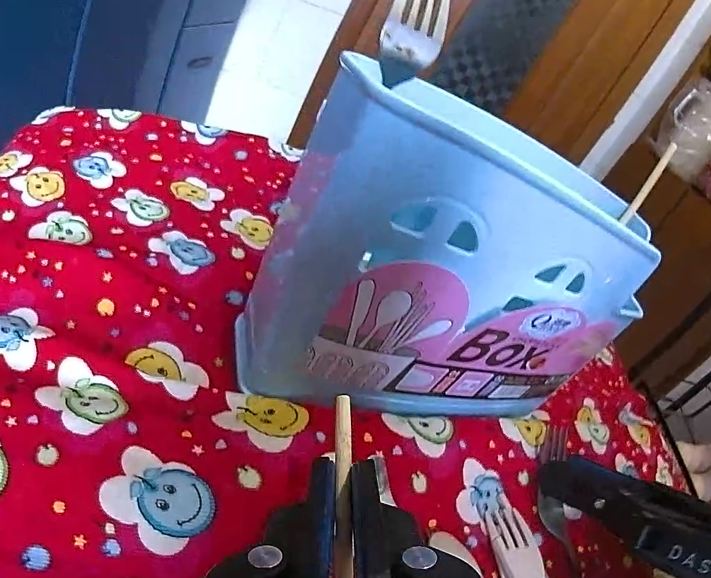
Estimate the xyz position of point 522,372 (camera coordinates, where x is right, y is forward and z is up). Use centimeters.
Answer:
(8.3, 20.3, -3.9)

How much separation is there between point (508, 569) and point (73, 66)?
0.785 metres

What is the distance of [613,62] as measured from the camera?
1071mm

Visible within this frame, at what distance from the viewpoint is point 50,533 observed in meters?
0.097

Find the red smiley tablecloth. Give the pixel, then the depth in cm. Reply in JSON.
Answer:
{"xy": [24, 368], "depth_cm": 14.1}

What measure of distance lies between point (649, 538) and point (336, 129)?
0.193m

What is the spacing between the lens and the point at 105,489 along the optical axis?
11.5 centimetres

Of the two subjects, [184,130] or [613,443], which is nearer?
[613,443]

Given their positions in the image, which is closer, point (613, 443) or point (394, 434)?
point (394, 434)

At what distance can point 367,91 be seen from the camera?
4.44 inches

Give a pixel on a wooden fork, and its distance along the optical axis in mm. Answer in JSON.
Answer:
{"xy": [512, 552], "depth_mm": 162}

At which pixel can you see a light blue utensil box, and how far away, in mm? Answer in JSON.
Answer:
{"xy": [427, 269], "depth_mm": 143}

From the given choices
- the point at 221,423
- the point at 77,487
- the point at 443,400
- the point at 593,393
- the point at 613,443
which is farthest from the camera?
the point at 593,393

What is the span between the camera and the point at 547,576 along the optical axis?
0.164m

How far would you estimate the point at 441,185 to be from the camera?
12.5cm

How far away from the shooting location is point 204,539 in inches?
4.75

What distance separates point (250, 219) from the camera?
0.942 ft

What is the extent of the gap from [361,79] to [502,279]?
0.083 meters

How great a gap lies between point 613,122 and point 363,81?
57.23 inches

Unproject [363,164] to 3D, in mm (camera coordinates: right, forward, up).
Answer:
(2, 121, 35)
